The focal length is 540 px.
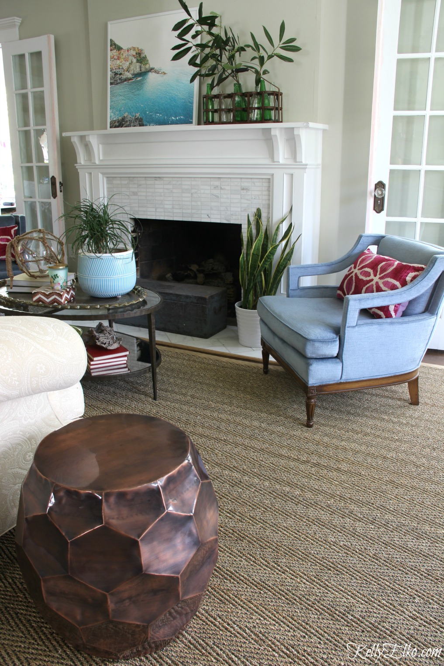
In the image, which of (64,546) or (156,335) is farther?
(156,335)

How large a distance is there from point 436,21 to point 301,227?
1.36m

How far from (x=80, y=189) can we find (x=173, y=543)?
3.69 meters

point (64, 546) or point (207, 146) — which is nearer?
point (64, 546)

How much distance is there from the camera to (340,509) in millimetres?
1853

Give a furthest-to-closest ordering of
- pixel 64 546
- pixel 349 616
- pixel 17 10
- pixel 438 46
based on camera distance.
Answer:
pixel 17 10 > pixel 438 46 > pixel 349 616 > pixel 64 546

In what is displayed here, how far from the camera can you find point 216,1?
11.5 ft

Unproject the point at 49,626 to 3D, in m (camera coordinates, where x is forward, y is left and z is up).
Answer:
(1.37, 0.44, -0.75)

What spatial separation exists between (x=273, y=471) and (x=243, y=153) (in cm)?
221

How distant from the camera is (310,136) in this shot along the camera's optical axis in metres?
3.29

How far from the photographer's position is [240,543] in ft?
5.54

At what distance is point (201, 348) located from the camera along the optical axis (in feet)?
11.4

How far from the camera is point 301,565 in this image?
5.24 feet

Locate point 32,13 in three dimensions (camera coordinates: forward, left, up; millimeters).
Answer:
(4559, 1612, 2717)

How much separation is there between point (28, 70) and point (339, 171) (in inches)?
115

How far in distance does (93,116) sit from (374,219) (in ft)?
8.06

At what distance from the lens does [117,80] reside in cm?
403

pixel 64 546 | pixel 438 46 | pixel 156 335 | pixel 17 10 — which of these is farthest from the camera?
pixel 17 10

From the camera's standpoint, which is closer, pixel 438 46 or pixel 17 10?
pixel 438 46

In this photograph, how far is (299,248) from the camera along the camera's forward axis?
3.45 m

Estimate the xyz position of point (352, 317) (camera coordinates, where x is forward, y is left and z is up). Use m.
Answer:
(2.31, -0.56, 0.06)

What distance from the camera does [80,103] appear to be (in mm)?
4426

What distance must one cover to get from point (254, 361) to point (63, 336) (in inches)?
71.3
